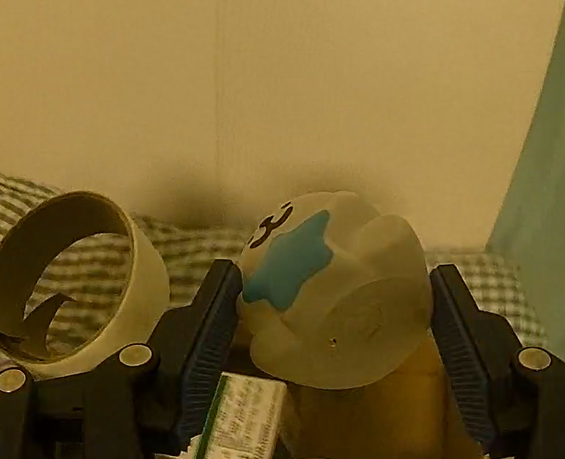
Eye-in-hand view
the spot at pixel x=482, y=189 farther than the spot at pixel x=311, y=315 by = 34.8 centimeters
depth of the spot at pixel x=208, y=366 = 9.2 centimeters
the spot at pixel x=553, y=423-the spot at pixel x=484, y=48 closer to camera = the spot at pixel x=553, y=423
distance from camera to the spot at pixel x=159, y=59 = 41.9 centimeters
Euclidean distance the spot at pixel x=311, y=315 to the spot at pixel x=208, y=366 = 2.7 centimeters
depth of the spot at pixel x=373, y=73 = 38.9 centimeters
